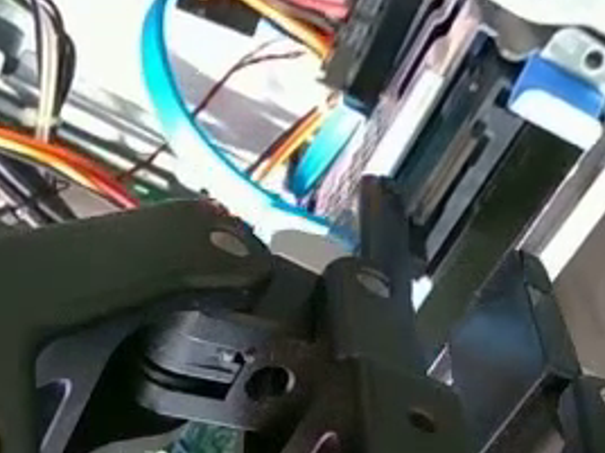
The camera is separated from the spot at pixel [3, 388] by 0.078 metres.
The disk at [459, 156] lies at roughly 0.172 metres from the camera.
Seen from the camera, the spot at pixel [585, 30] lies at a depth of 0.152 metres.
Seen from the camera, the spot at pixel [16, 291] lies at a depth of 0.090 metres.
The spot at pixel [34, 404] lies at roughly 0.078 metres from the camera.
